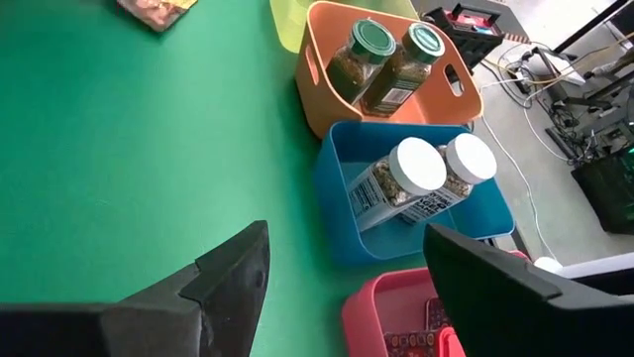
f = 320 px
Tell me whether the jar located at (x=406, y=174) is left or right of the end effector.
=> right
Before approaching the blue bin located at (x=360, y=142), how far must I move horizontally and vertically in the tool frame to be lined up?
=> 0.028 metres right and 0.022 metres down
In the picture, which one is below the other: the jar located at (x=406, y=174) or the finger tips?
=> the finger tips
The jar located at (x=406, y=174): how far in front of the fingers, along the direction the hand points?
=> 0.126 metres
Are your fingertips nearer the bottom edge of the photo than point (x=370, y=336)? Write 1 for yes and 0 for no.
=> 0
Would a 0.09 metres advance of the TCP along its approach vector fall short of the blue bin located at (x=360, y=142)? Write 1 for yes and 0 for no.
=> 1
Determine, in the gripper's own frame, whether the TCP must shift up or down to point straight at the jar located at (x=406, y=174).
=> down
